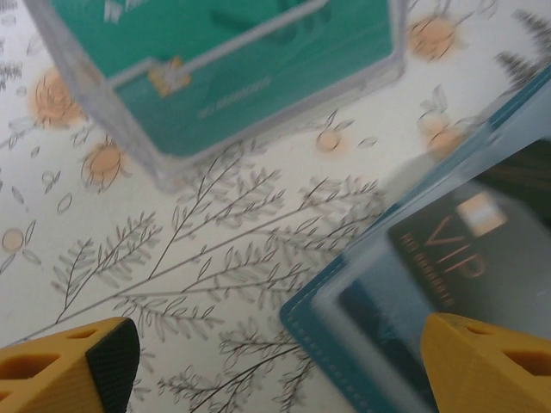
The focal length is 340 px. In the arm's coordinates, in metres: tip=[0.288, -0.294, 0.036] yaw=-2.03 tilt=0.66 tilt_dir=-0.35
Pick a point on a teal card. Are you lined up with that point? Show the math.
Teal card: at (192, 111)
Where the gripper would land, going straight down: (285, 321)
Error right in the picture ~ -0.028 m
Error up in the picture ~ 0.071 m
Picture right, in the arm's axes = (cos(yaw), sin(yaw)) = (cos(-2.03), sin(-2.03)) = (-0.443, -0.896)
Picture up, in the arm's axes = (-sin(yaw), cos(yaw)) = (0.896, -0.443)
Move = error right * picture right + error up * picture up = -0.028 * (-0.443, -0.896) + 0.071 * (0.896, -0.443) = (0.076, -0.006) m
Target = tip + move = (0.288, -0.294) + (0.076, -0.006) = (0.364, -0.300) m
Distance to move = sqrt(0.076**2 + (-0.006)**2) = 0.076 m
Lined up (within 0.02 m)? 0.076 >= 0.02, so no
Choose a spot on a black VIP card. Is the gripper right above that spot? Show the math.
Black VIP card: at (475, 249)
Where the gripper would land, going straight down: (285, 321)
Error right in the picture ~ 0.059 m
Error up in the picture ~ 0.023 m
Picture right, in the arm's axes = (cos(yaw), sin(yaw)) = (cos(-2.03), sin(-2.03)) = (-0.443, -0.896)
Picture up, in the arm's axes = (-sin(yaw), cos(yaw)) = (0.896, -0.443)
Move = error right * picture right + error up * picture up = 0.059 * (-0.443, -0.896) + 0.023 * (0.896, -0.443) = (-0.006, -0.063) m
Target = tip + move = (0.288, -0.294) + (-0.006, -0.063) = (0.282, -0.357) m
Distance to move = sqrt((-0.006)**2 + (-0.063)**2) = 0.063 m
Lined up (within 0.02 m)? 0.063 >= 0.02, so no
